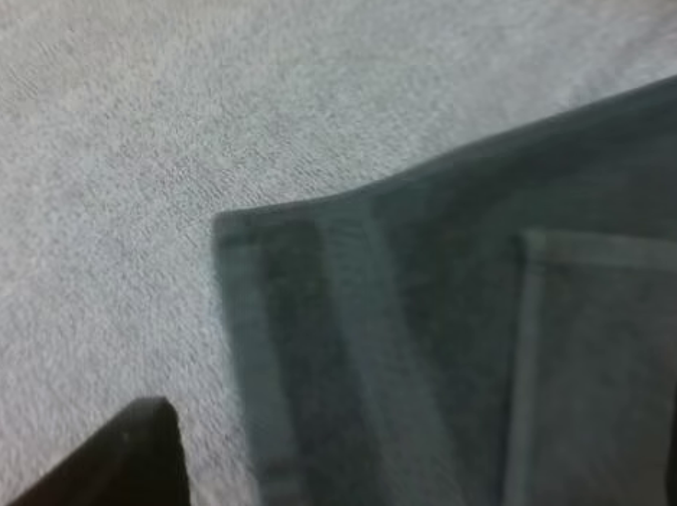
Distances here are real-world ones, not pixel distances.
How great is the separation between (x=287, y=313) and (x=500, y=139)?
0.382 feet

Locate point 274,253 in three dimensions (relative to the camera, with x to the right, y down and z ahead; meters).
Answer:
(-0.025, 0.000, 0.347)

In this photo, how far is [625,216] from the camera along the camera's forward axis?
1.164 feet

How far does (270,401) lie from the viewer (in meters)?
0.328

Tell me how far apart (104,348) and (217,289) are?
0.047 metres

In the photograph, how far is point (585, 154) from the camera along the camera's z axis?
36.4 cm

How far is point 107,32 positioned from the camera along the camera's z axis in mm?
388

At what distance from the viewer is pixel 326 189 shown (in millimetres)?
364

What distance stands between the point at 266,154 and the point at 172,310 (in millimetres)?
76

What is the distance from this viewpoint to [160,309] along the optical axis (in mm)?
344

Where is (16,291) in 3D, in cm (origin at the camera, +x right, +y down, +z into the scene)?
(-12.2, 1.5, 34.4)

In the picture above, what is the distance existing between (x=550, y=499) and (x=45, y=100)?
0.845 ft

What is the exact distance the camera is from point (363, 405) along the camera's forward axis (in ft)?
1.066

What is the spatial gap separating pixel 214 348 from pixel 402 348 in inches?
2.82

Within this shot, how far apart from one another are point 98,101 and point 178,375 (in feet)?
0.408

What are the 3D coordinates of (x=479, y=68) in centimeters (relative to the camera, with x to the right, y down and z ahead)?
(6.2, -8.1, 38.4)

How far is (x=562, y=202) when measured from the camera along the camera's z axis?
1.167 feet

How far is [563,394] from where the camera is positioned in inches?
13.00
